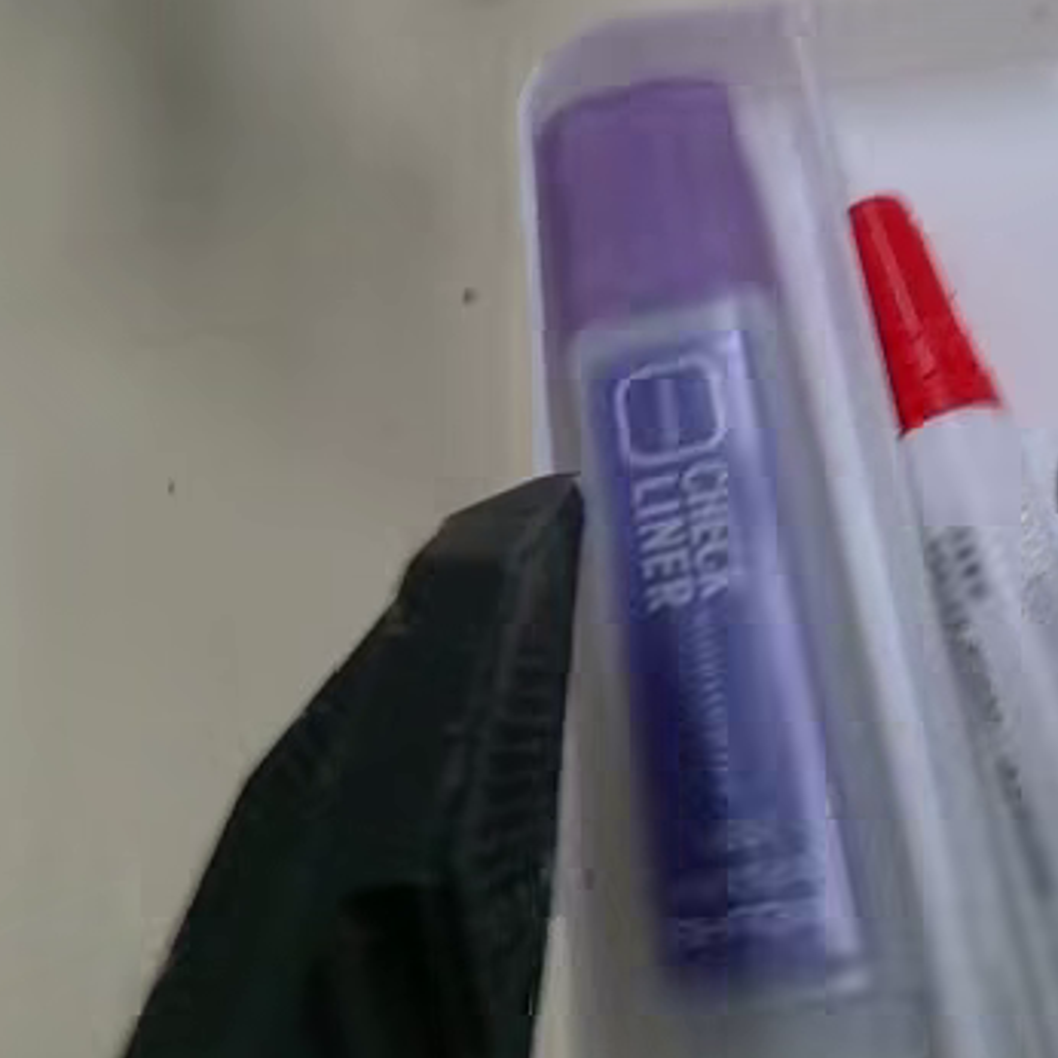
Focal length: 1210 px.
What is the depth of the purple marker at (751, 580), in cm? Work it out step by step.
Physical size: about 2.4 cm
Edges: (616, 604), (830, 567)
Size in pixels = sqrt((830 - 616)^2 + (604 - 567)^2) = 217 px
Distance from the camera = focal length * physical size / size in pixels = 1210 * 2.4 / 217 = 13.4 cm
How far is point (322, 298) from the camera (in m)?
0.173
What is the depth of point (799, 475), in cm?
13.7
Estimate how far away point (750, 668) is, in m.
0.123
